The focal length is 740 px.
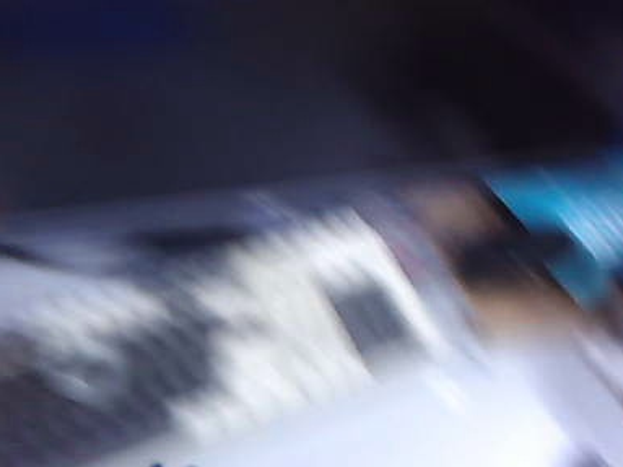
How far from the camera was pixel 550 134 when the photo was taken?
59.3cm

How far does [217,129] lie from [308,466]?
28.2cm

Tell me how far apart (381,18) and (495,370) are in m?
0.372

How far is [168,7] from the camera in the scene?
1.260ft

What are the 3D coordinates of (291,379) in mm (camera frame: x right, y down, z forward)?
(-16, 117, 601)

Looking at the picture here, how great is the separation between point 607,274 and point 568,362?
0.089m

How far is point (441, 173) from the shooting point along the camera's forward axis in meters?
0.584

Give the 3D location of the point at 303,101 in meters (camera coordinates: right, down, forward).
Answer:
(-0.005, -0.085, 0.475)

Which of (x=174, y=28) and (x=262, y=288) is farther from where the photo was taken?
(x=262, y=288)

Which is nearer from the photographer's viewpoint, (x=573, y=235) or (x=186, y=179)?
(x=186, y=179)

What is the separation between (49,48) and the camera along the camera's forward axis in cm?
37.9

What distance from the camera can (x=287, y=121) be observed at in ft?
1.584

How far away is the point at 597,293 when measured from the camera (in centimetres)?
71.0

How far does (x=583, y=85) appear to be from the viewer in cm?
56.3

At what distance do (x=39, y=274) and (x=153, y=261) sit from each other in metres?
0.106

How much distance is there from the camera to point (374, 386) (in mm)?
650
